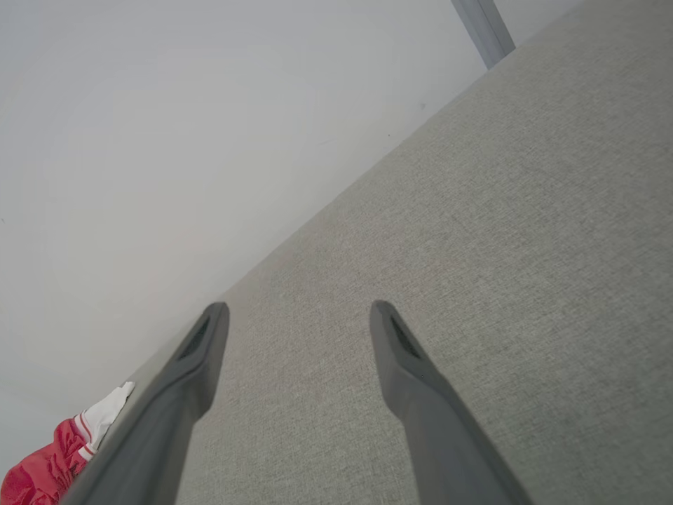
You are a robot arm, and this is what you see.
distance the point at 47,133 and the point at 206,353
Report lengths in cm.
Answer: 63 centimeters
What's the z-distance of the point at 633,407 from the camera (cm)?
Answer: 15 centimeters
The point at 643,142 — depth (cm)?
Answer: 22 centimeters
